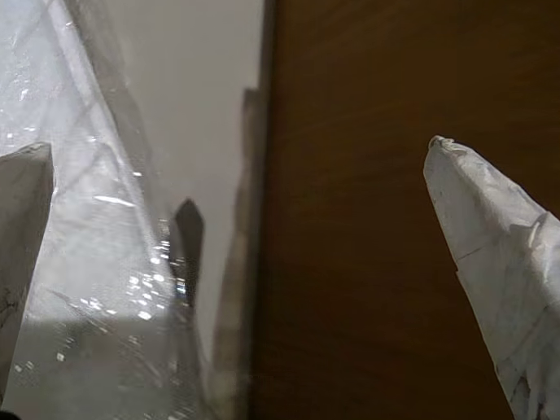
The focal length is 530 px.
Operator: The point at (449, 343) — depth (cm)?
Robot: 15.1
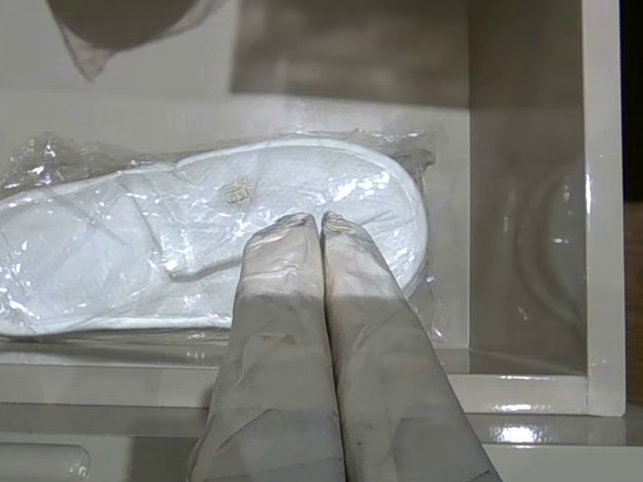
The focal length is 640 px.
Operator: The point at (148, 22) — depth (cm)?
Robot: 38.8
